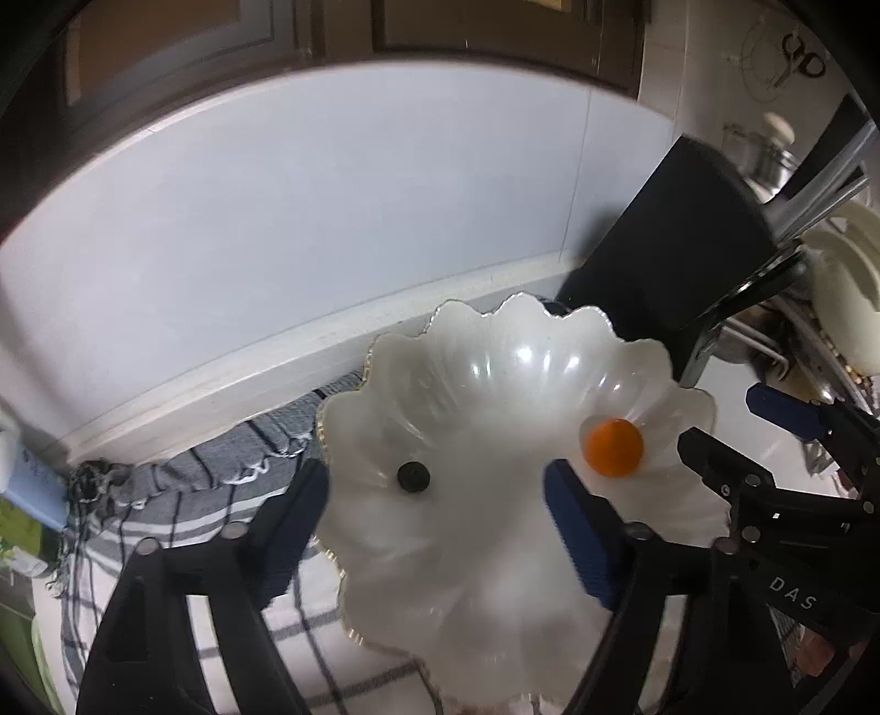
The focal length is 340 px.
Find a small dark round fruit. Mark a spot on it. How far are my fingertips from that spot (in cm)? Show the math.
Where the fingertips would meet: pixel (435, 462), depth: about 13.1 cm
Small dark round fruit: pixel (414, 476), depth: about 22.0 cm
Ahead = object depth - fingertip depth = 22.0 - 13.1 = 8.9 cm
Right of the fingertips: about -1.4 cm
Down from the fingertips: about 3.4 cm
Straight-line distance = sqrt(ahead^2 + right^2 + down^2) = sqrt(8.9^2 + (-1.4)^2 + 3.4^2) = 9.6 cm
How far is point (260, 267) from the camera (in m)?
0.206
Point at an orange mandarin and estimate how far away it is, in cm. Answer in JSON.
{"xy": [614, 447], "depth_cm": 21.2}
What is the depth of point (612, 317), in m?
0.283
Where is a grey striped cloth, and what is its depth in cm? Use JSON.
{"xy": [182, 495], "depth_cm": 21.4}
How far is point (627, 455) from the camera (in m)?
0.208
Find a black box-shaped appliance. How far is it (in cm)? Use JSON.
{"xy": [677, 248], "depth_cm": 19.4}
